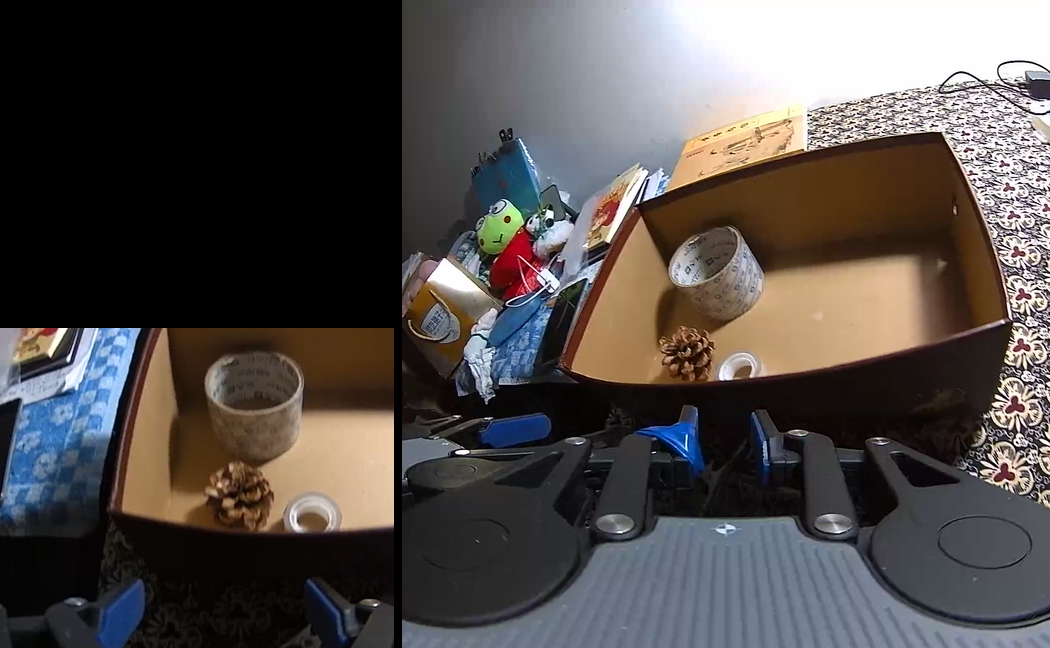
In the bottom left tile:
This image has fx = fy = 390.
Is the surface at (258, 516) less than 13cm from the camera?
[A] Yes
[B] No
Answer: B
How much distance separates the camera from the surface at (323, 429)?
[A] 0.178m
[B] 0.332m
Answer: B
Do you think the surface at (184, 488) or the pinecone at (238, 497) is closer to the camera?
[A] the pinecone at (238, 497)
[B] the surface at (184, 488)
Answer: A
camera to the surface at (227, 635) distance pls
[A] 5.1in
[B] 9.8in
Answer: B
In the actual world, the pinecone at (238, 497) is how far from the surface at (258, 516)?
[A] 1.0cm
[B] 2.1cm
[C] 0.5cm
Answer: B
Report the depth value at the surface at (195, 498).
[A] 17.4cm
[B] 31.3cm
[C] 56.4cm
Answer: B
